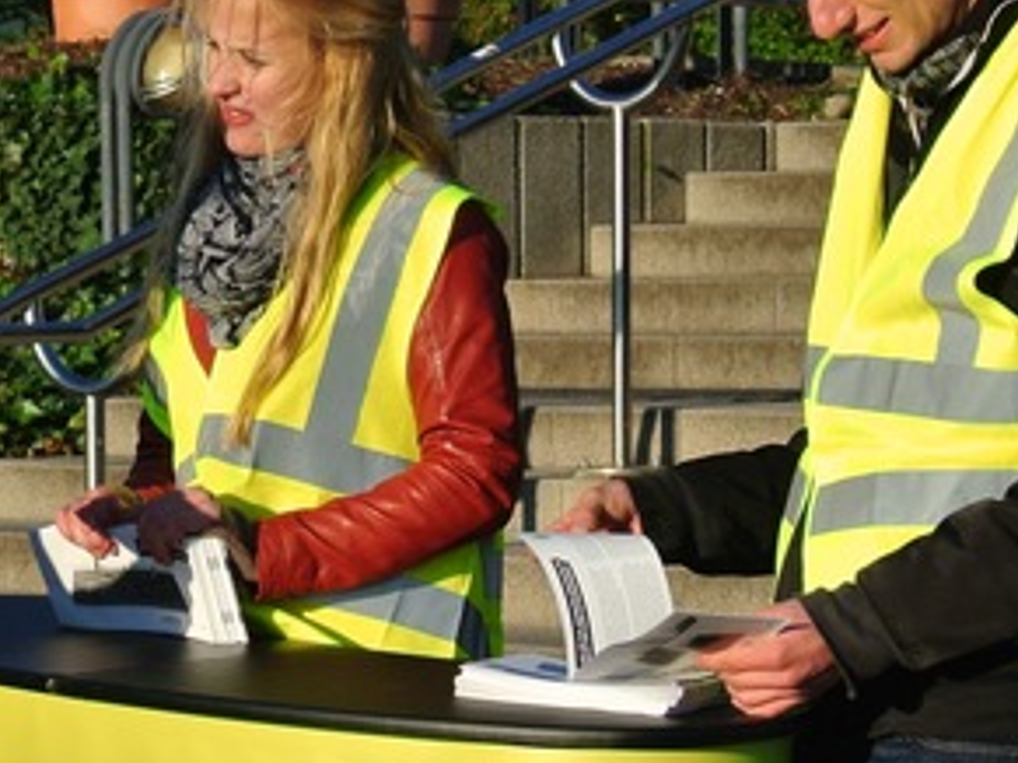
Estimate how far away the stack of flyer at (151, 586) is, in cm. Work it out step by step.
Edge pixels: (40, 574), (240, 593)
True span: about 24.6 cm
Span in pixels = sqrt((240 - 40)^2 + (593 - 574)^2) = 201 px
Focal length: about 3420 px
Distance from the camera = focal length * true span / span in pixels = 3420 * 24.6 / 201 = 418.6 cm
